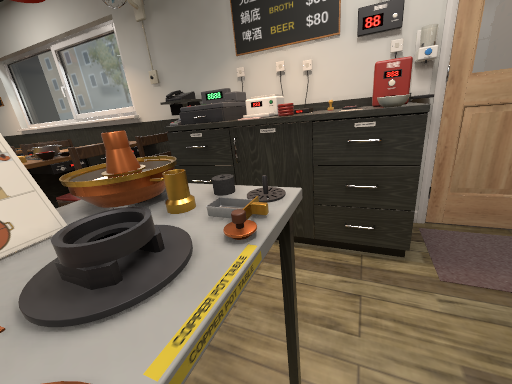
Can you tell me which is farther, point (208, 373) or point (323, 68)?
point (323, 68)

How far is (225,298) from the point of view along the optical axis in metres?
0.267

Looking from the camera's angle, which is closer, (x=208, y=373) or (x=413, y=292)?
(x=208, y=373)

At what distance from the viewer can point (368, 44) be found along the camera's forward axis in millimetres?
1595

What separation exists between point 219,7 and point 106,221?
7.112 feet

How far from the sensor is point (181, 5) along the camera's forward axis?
6.605 ft

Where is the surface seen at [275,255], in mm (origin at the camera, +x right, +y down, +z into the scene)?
(134, 436, 1618)

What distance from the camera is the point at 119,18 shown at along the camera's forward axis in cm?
229.9

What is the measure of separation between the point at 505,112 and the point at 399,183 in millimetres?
893

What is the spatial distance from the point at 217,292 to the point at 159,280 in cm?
7.3

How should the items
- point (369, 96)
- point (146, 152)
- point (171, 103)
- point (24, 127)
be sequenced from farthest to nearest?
point (24, 127), point (146, 152), point (171, 103), point (369, 96)

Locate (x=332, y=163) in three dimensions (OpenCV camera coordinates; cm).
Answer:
(44.7, -16.7, 137.7)

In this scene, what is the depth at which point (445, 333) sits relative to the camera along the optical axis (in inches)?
38.63

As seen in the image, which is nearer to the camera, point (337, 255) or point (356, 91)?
point (337, 255)

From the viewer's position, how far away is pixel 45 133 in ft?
11.269

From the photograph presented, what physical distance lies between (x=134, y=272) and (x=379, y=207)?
53.70 inches

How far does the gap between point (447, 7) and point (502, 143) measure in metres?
0.900

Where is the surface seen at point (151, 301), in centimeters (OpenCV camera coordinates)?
(-11.9, 12.4, 26.7)

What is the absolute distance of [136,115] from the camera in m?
2.591

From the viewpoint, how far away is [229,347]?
1.016 m

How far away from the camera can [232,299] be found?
0.281 m

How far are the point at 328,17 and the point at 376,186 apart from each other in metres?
1.227

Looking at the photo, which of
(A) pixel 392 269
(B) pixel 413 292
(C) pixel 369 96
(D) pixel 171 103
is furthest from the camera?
(D) pixel 171 103
